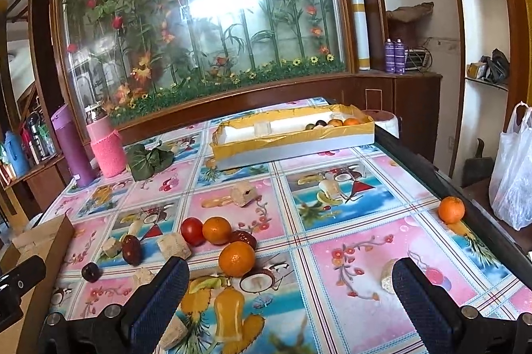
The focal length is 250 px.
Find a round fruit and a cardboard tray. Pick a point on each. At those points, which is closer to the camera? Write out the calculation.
Round fruit: pixel (235, 258), depth ~ 21.4 cm
Cardboard tray: pixel (282, 124), depth ~ 55.5 cm
Comparison: 21.4 < 55.5
Answer: round fruit
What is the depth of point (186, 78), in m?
1.27
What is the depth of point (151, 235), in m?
0.29
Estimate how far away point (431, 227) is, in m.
0.24
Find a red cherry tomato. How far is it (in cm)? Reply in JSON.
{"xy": [190, 228], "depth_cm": 26.2}
